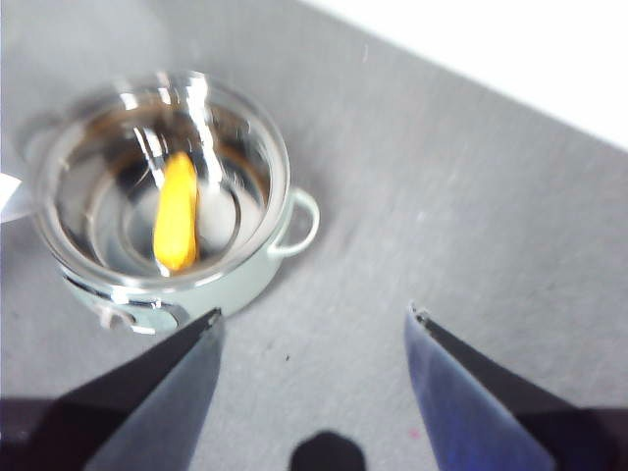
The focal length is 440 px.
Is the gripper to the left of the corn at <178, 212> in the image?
no

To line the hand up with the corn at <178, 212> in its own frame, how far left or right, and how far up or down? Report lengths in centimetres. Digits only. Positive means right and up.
[-15.1, -7.5]

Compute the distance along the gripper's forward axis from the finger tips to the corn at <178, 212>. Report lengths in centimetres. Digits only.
33.8

